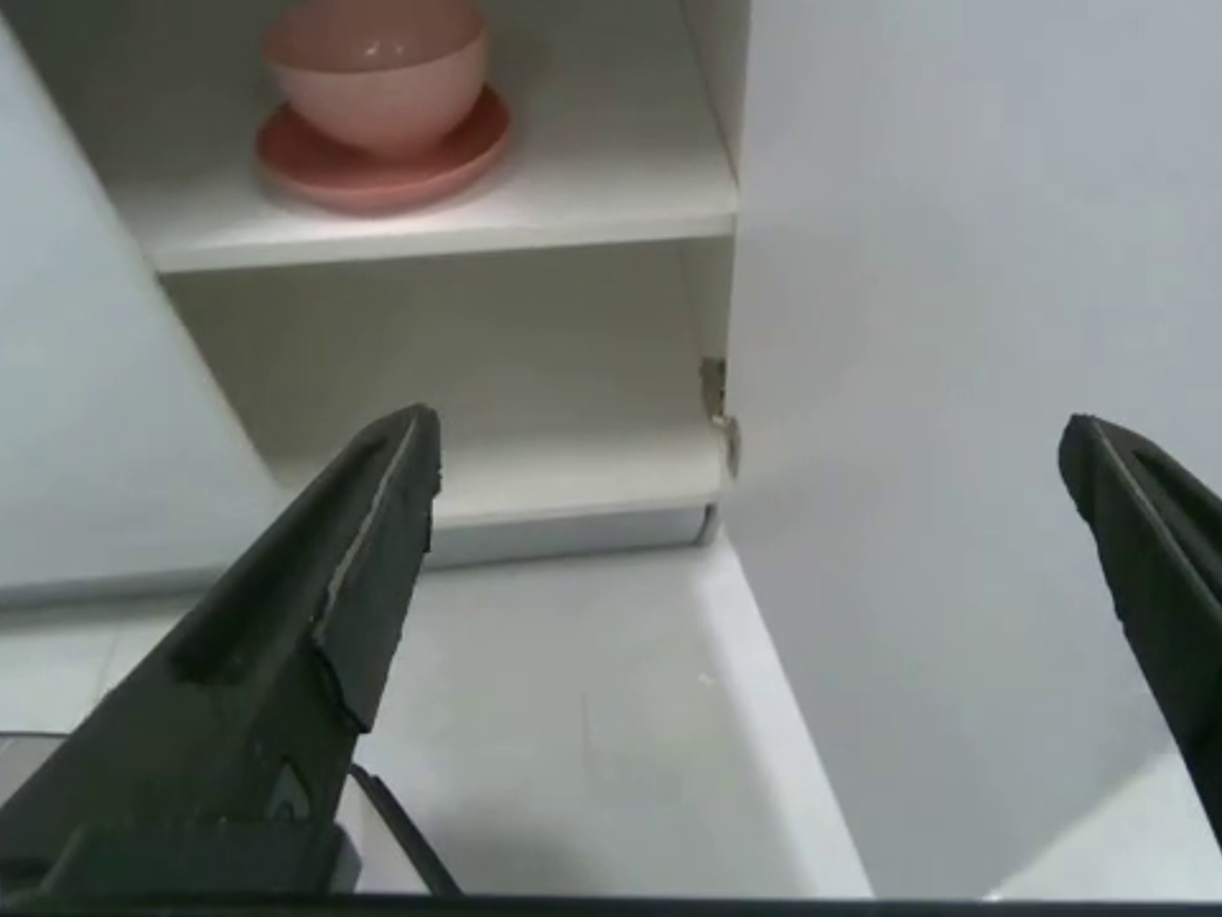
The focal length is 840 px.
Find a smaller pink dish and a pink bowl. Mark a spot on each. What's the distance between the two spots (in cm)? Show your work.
Smaller pink dish: pixel (355, 182), depth ≈ 53.3 cm
Pink bowl: pixel (372, 92), depth ≈ 51.4 cm
Gap across the image ≈ 5.2 cm
Depth gap = 53.3 − 51.4 = 1.9 cm
Total distance = √(gap across the image² + depth gap²) = √(5.2² + 1.9²) = 5.5 cm
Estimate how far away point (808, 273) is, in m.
0.456
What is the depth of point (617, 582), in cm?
84.9
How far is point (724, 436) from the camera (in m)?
0.711
